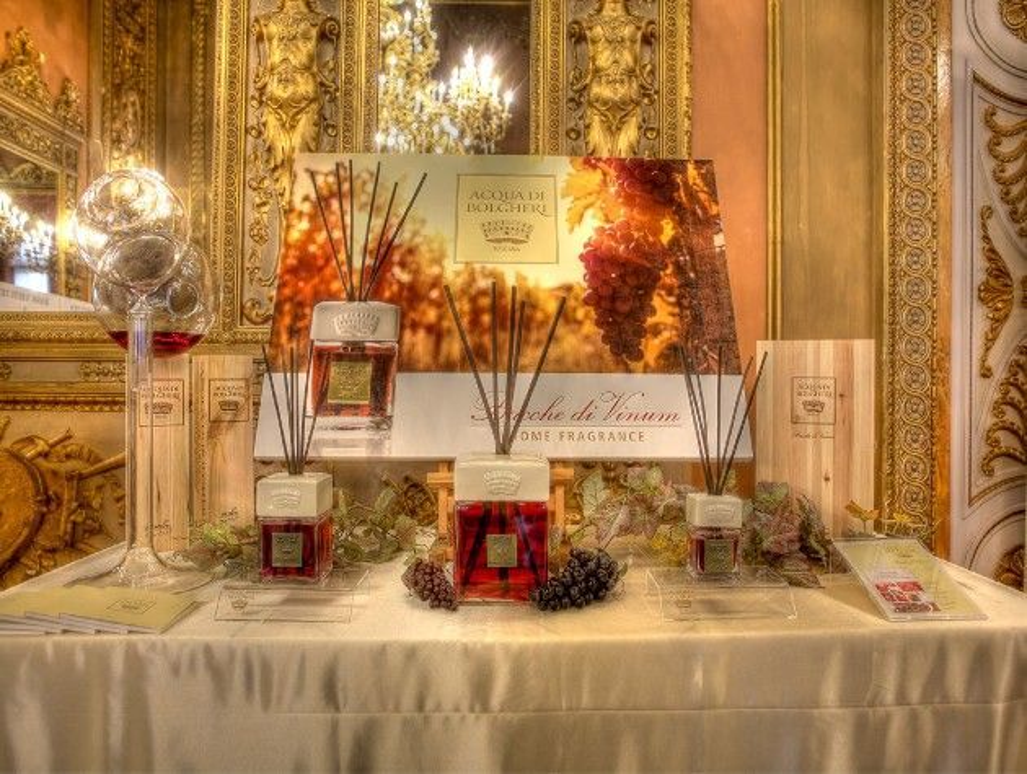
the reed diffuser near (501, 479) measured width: 12cm
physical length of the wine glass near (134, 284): 62cm
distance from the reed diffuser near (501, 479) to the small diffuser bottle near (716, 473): 37cm
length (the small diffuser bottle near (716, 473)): 32cm
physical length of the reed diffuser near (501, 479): 41cm
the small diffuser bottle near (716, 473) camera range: 139cm
